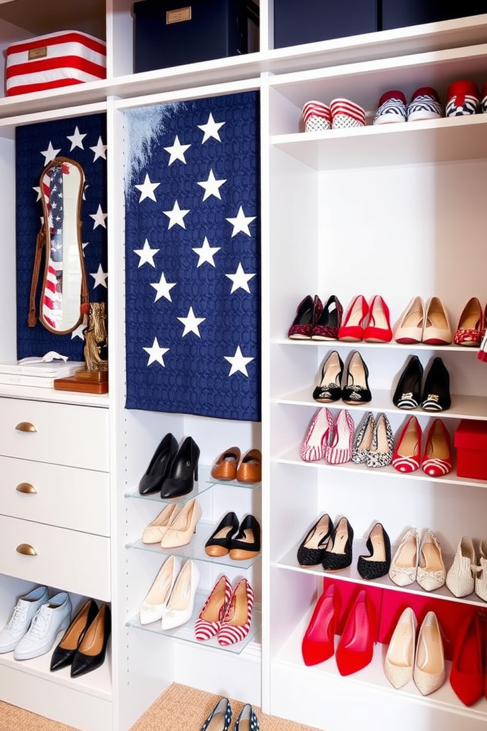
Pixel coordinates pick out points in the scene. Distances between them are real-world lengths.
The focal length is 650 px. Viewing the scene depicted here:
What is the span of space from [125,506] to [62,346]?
2.08 feet

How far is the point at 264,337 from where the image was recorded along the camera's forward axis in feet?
6.32

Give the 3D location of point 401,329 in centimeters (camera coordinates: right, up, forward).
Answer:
(48, 11, 202)

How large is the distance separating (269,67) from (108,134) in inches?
21.3

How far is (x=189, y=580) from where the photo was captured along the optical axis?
7.37ft

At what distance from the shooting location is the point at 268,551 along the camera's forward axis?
2009 millimetres

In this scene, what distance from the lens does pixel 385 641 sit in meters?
2.21

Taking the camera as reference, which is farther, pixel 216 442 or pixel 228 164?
pixel 216 442

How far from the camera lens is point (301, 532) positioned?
225cm

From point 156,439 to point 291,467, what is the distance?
1.59 ft

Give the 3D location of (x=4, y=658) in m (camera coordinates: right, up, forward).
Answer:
(-0.83, -1.01, 2.24)

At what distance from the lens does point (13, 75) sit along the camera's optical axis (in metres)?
2.15

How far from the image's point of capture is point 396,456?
2.03 m

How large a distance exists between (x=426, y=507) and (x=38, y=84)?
1887mm

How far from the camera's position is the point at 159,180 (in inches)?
80.2

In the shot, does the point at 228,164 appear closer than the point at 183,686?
Yes

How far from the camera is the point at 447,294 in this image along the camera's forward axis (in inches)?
84.3

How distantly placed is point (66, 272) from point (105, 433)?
0.61m

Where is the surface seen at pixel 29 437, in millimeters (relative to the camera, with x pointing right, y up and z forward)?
(-720, -242, 2175)

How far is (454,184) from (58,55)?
1327 mm
